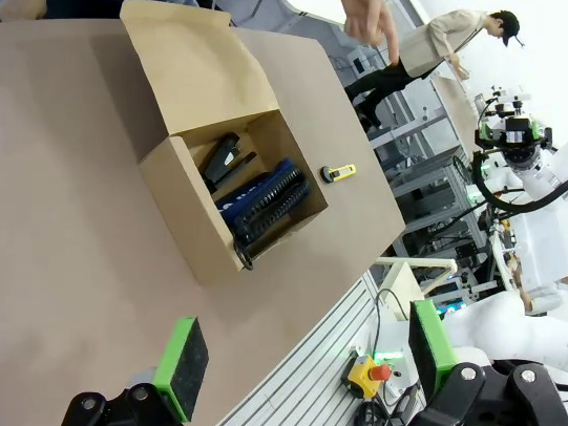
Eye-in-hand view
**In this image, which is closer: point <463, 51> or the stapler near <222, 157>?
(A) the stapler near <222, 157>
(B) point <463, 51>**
A

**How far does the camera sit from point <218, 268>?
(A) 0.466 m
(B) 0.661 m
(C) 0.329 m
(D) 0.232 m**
A

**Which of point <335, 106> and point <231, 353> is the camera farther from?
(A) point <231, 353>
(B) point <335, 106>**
B

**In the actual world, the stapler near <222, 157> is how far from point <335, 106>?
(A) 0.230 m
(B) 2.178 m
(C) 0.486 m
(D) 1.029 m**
C

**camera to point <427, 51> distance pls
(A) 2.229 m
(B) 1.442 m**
A

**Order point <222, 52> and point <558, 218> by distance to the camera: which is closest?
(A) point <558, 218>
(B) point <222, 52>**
B

